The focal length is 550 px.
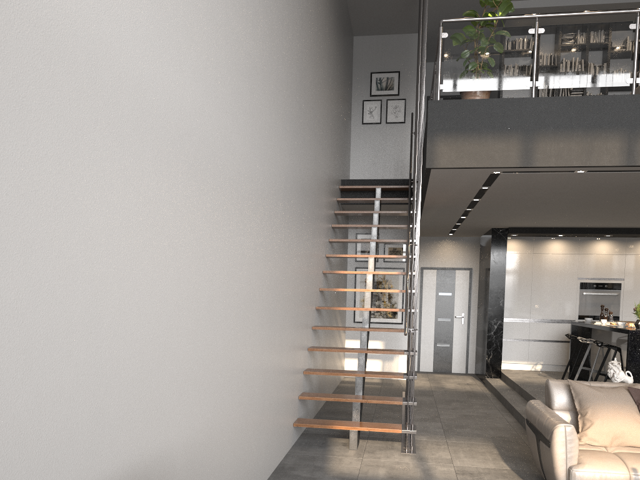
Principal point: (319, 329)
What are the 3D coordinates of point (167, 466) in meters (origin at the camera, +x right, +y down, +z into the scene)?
(-0.69, 0.62, 2.46)

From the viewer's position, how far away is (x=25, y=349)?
1.51m

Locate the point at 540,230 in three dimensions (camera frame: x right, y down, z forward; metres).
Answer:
(3.59, -1.61, 8.91)

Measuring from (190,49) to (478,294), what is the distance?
8.79 m

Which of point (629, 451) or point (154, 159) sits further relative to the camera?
point (629, 451)

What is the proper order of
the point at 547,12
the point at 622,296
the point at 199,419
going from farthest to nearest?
the point at 622,296, the point at 547,12, the point at 199,419

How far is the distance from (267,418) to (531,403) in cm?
220

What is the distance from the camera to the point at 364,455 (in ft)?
16.5

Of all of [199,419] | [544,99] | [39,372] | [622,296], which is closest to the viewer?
[39,372]

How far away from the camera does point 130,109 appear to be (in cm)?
203

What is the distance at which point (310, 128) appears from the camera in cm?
569

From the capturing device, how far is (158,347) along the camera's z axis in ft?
7.65

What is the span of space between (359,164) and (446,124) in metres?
4.82

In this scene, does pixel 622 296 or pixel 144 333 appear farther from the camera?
pixel 622 296

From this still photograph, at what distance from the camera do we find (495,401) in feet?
25.7

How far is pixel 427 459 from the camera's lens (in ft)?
16.4

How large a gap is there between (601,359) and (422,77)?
4792 millimetres

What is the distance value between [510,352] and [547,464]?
5800mm

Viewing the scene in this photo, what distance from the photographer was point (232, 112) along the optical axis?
10.5 feet

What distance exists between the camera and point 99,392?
189 centimetres

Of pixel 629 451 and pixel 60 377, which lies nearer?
pixel 60 377

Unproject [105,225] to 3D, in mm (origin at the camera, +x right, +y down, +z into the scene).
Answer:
(-742, -356, 1890)

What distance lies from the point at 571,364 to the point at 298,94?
19.7 ft
